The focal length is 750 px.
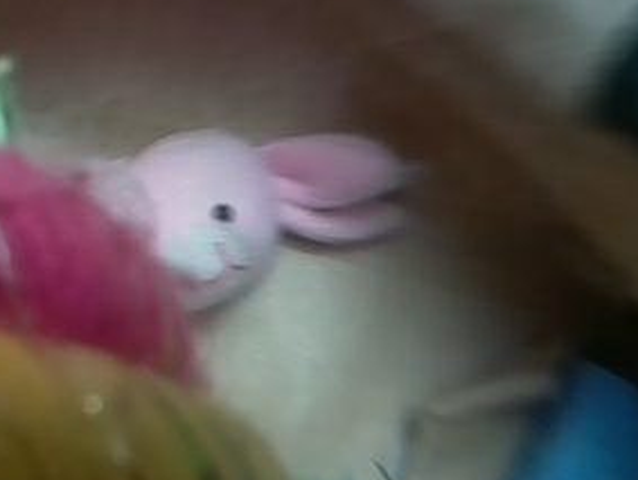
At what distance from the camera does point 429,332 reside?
181 millimetres

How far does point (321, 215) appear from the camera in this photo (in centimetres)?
17.5

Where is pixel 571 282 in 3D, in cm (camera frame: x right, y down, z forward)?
(5.7, 1.0, 18.3)

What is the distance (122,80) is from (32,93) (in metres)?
0.021

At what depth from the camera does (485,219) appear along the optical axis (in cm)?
17.8

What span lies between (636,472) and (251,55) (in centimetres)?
12.1

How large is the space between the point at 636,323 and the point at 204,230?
104 millimetres

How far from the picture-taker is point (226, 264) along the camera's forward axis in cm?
15.9

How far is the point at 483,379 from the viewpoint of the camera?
18.0 centimetres

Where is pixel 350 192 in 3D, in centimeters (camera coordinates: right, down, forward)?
(0.7, -1.0, 17.2)

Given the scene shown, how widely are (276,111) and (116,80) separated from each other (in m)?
0.037

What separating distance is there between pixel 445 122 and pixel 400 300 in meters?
0.042

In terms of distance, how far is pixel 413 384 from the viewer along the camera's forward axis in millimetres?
179

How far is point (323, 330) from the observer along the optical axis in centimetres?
17.7

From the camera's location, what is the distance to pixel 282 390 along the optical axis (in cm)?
17.3

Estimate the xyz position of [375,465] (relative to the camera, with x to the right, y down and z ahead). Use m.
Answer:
(0.014, 0.052, 0.175)

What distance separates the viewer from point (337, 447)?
0.174 m

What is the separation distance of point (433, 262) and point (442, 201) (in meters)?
0.014
